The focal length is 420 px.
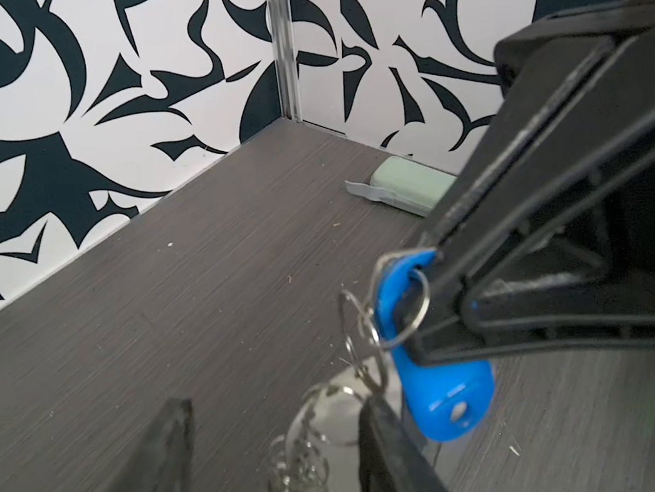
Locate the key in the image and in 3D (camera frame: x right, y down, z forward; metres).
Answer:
(445, 400), at (0.027, 0.033, 0.110)

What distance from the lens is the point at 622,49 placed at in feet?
0.306

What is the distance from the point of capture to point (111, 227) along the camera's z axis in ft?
2.345

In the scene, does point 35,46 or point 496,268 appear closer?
point 496,268

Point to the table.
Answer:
[110,344]

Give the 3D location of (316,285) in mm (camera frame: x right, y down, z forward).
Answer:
(-18, 47, 584)

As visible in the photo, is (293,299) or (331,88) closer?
(293,299)

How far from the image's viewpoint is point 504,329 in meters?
0.099

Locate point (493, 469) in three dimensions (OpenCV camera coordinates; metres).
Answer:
(0.143, 0.181, 0.430)

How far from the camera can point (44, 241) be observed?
2.051ft

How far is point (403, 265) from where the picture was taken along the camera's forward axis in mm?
95

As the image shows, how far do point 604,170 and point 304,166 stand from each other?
71.5 cm

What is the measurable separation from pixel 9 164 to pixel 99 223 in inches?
6.96

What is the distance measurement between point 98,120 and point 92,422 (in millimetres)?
419

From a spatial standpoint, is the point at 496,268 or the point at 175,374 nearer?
the point at 496,268

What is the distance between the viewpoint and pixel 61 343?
21.04 inches

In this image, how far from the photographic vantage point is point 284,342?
0.525 meters

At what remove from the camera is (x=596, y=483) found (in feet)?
1.381

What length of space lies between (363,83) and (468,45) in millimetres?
218
